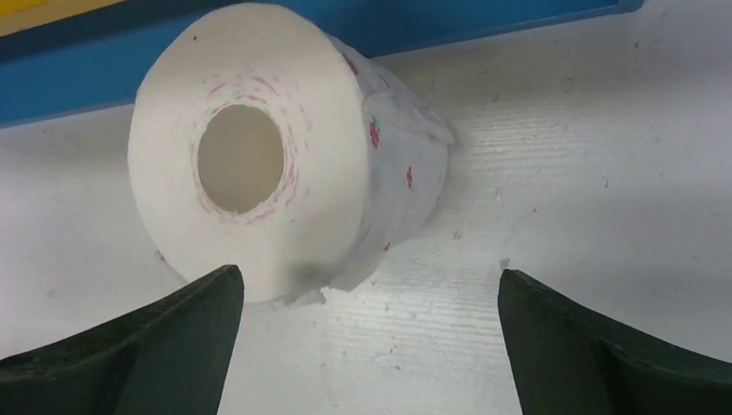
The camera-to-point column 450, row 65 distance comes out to 25.9 centimeters.
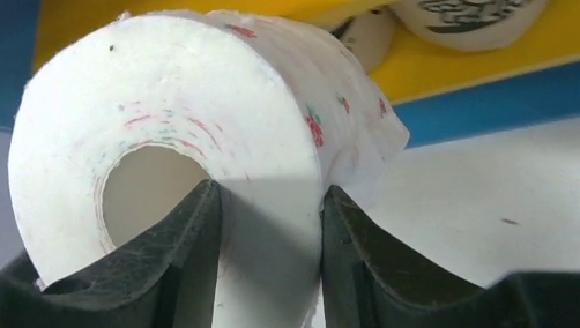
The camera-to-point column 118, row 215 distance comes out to 14.9 centimeters.
